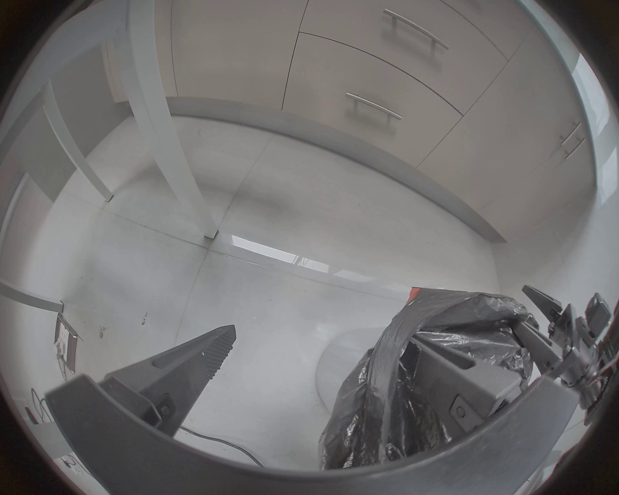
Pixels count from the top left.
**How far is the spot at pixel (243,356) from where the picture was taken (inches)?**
10.1 inches

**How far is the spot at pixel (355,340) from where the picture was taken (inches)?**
12.5 inches

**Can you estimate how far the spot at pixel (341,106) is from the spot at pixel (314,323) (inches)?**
20.8 inches

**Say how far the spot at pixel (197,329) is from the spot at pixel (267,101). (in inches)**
22.8 inches

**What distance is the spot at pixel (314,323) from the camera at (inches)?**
12.3 inches

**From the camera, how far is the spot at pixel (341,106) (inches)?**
13.9 inches

